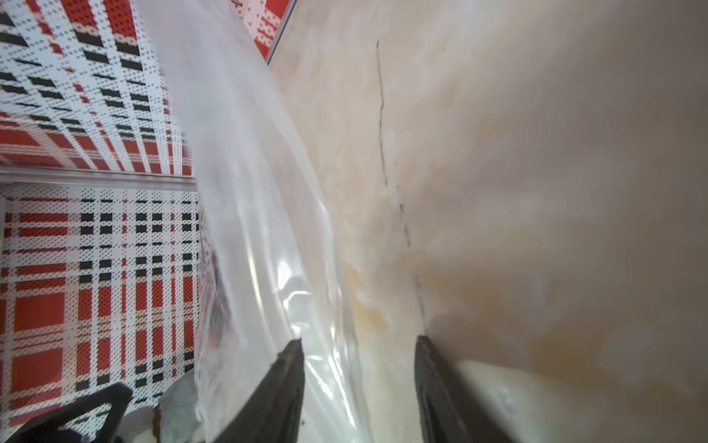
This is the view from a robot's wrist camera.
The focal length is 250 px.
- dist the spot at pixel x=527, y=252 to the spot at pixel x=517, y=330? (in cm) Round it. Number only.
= 2
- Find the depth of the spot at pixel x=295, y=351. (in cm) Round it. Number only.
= 9
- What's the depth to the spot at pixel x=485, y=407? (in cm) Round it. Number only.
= 8
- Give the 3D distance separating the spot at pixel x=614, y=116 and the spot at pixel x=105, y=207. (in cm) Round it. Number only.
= 91
